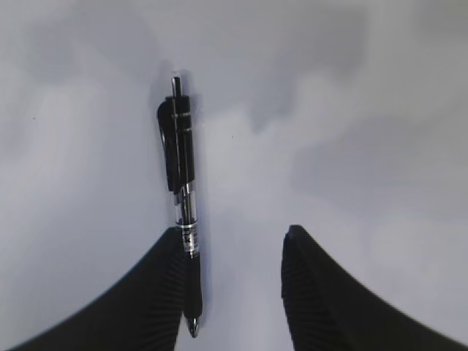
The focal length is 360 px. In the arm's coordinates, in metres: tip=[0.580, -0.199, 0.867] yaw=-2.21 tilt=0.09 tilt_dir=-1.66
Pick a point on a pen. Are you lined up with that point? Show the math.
Pen: at (183, 176)
Going straight down, the gripper lands at: (219, 159)
Gap right in the image ≈ -0.019 m
Gap up in the image ≈ -0.005 m
Image right, in the arm's axes = (cos(yaw), sin(yaw)) = (cos(-2.21), sin(-2.21)) = (-0.597, -0.803)
Image up, in the arm's axes = (-sin(yaw), cos(yaw)) = (0.803, -0.597)
Move = gap right × image right + gap up × image up = -0.019 × (-0.597, -0.803) + (-0.005) × (0.803, -0.597) = (0.007, 0.018) m
New position = tip + move = (0.580, -0.199) + (0.007, 0.018) = (0.587, -0.181) m
Length of the move = √(0.007² + 0.018²) = 0.019 m
Lined up (within 0.02 m)? 0.019 < 0.02, so yes
